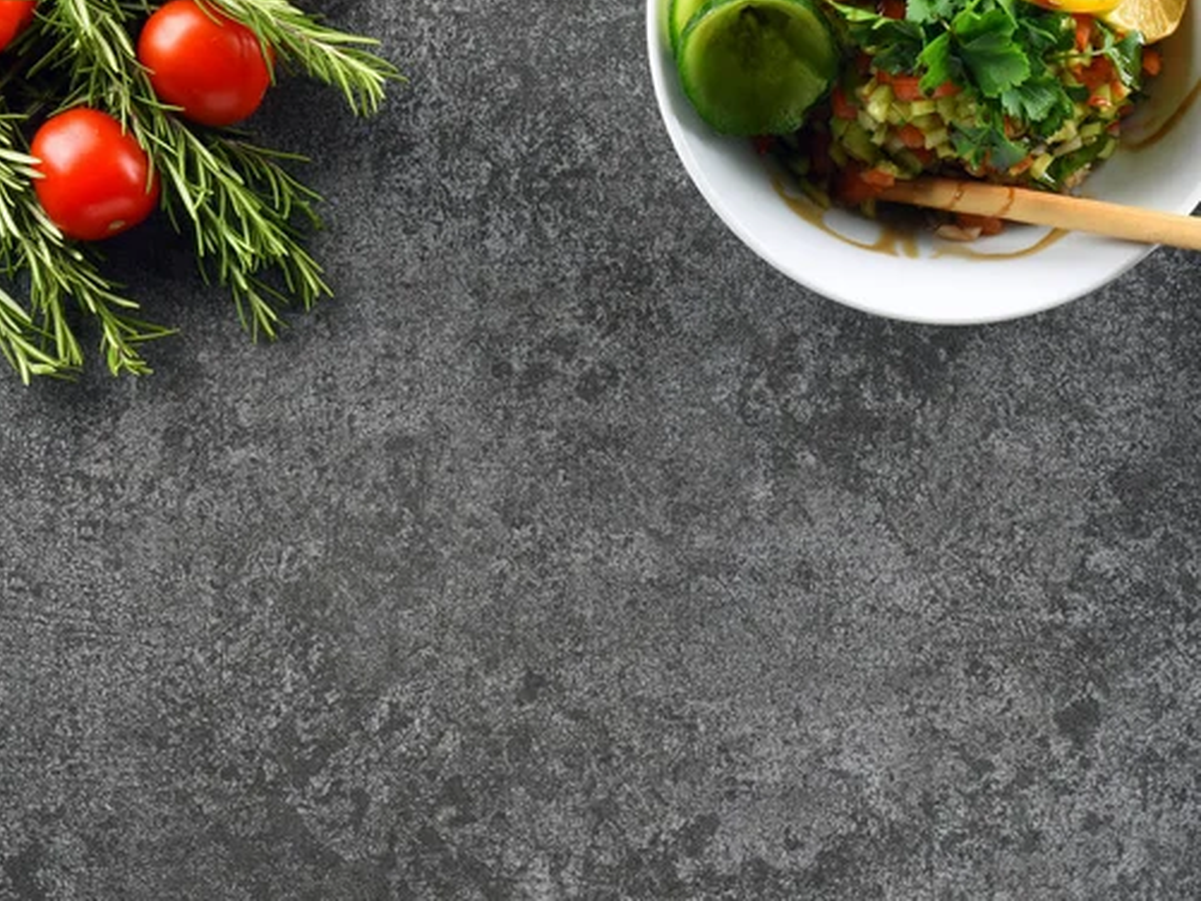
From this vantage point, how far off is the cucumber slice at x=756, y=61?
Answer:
21.5 in
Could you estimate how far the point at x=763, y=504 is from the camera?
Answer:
25.2 in
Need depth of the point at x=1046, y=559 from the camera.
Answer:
25.2 in
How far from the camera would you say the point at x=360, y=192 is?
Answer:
25.1 in
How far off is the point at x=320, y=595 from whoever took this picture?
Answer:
25.3 in
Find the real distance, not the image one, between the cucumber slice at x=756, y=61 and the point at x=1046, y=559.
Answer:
7.2 in
